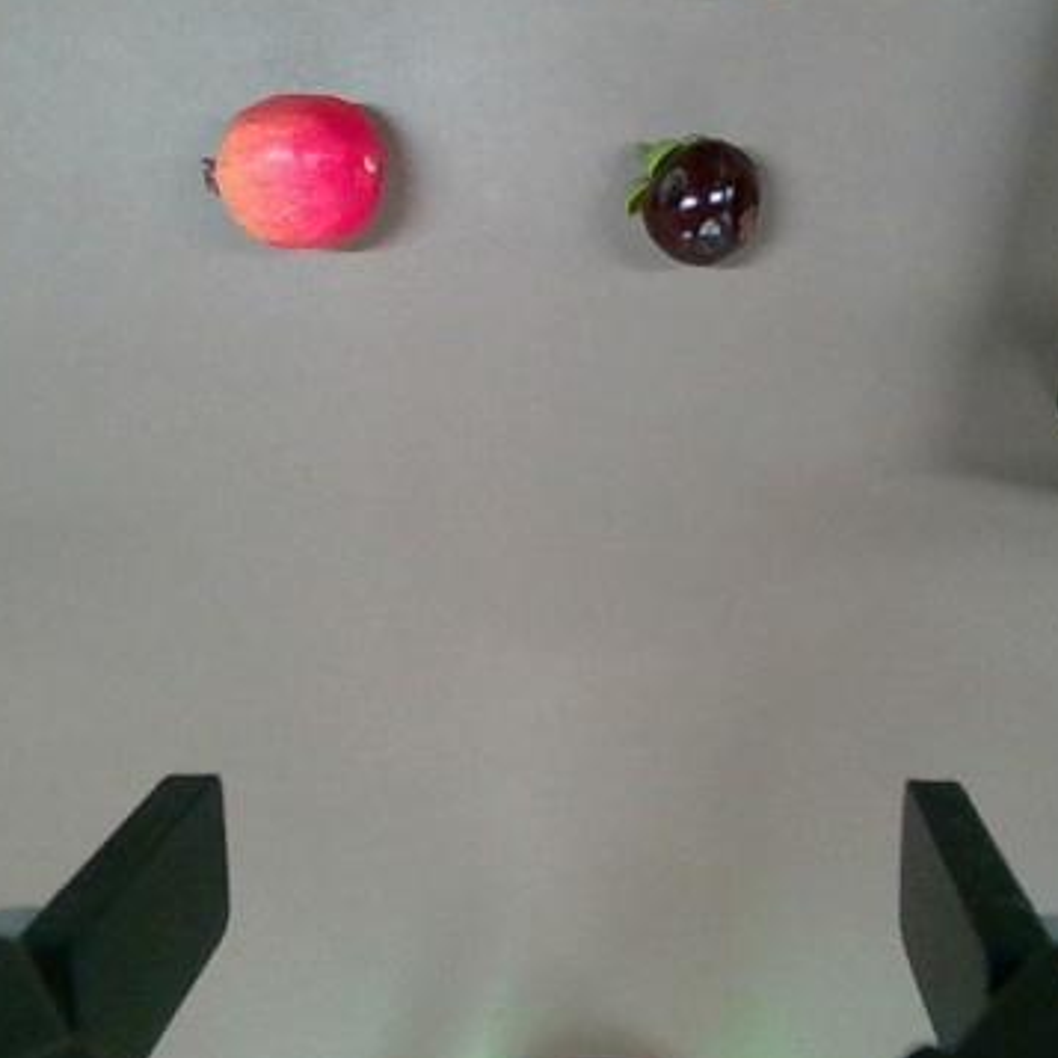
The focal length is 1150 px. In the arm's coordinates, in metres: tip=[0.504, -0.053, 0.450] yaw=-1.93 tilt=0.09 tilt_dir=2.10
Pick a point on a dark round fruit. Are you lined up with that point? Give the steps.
Dark round fruit: pixel (700, 200)
Where the gripper would land: (666, 384)
Offset right in the image ~ 0.020 m
Offset up in the image ~ 0.096 m
Image right, in the arm's axes = (cos(yaw), sin(yaw)) = (cos(-1.93), sin(-1.93)) = (-0.352, -0.936)
Image up, in the arm's axes = (-sin(yaw), cos(yaw)) = (0.936, -0.352)
Move = offset right * image right + offset up * image up = 0.020 * (-0.352, -0.936) + 0.096 * (0.936, -0.352) = (0.083, -0.053) m
Goal = tip + move = (0.504, -0.053) + (0.083, -0.053) = (0.587, -0.106) m
Length of the move = sqrt(0.083**2 + (-0.053)**2) = 0.098 m
Lined up (within 0.02 m)? 0.098 >= 0.02, so no
